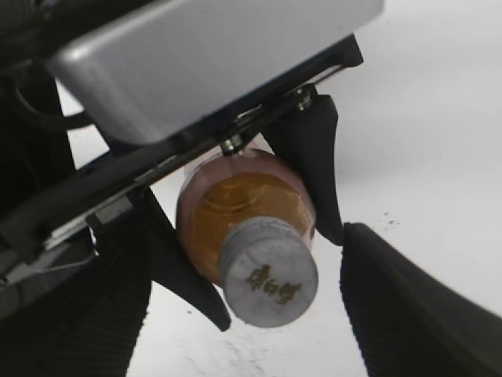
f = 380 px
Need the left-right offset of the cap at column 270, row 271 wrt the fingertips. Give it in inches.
0.2 right
